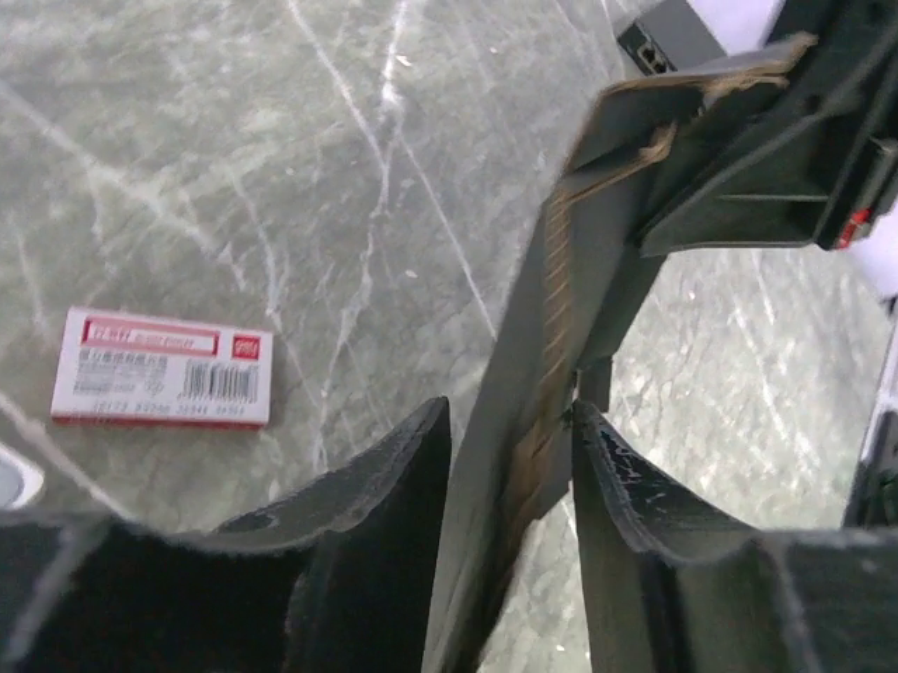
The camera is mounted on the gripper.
(1) Please work out how wide the white label is. Answer in inches. Digits only.
Solution: 1.5
(2) Tell me the distance from the viewpoint to the white label. Answer in inches. Digits only.
Solution: 8.5
